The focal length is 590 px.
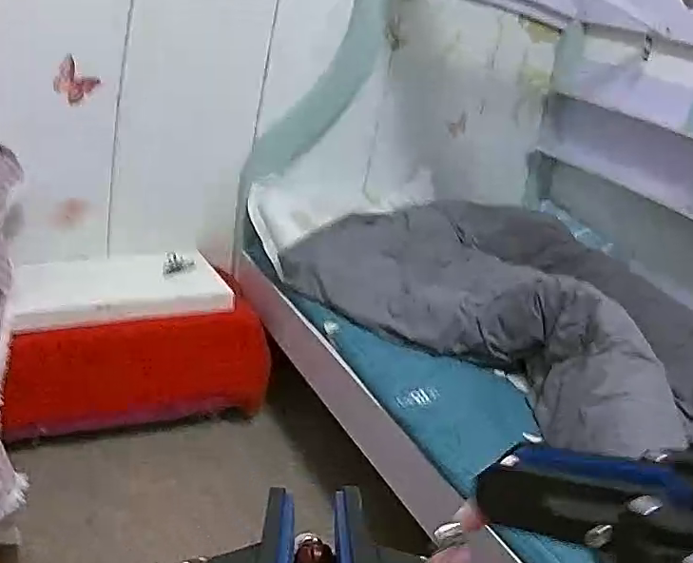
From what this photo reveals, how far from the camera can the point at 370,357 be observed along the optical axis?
1.209 meters

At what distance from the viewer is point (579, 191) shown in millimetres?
2085

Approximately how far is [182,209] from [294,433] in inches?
27.82

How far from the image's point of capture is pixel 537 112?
2111mm

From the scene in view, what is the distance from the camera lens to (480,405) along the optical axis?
110.8 centimetres

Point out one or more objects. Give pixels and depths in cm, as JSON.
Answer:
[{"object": "red box", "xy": [130, 362], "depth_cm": 133.0}]

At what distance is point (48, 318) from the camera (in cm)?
123.7

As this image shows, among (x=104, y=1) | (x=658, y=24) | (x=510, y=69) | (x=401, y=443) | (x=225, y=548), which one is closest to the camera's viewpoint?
(x=401, y=443)

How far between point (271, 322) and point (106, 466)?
56.8 centimetres

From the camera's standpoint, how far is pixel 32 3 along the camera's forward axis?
1181mm

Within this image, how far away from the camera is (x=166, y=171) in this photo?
1.551 m

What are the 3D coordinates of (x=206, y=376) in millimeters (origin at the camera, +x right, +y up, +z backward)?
(-356, -237, -1456)

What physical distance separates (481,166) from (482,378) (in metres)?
1.090

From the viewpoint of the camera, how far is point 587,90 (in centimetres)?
196.4

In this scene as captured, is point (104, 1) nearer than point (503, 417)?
No

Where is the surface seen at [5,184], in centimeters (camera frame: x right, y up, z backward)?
(-77.7, 24.6, -118.2)

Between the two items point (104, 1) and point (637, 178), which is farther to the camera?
point (637, 178)

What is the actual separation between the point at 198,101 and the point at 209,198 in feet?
0.938
